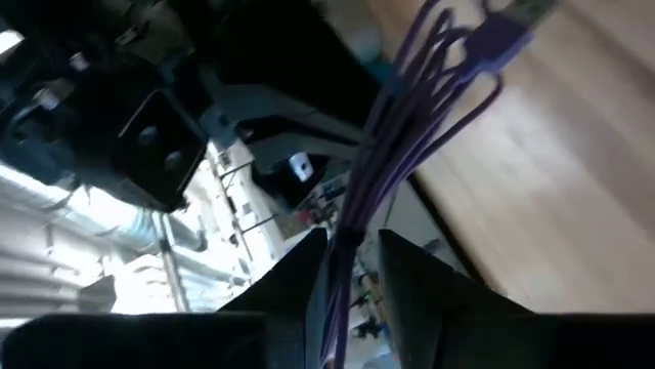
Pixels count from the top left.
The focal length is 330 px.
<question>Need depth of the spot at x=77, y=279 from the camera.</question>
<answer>2618 mm</answer>
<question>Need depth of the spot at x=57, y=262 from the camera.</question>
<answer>2527 mm</answer>
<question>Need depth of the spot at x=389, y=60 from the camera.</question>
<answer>498 mm</answer>
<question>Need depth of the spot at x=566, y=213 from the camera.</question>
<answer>299 mm</answer>
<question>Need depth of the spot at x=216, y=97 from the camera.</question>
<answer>139 mm</answer>
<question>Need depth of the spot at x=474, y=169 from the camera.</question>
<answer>412 mm</answer>
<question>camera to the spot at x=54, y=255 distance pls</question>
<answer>2542 mm</answer>
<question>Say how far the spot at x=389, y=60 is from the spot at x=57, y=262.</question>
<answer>3083 mm</answer>
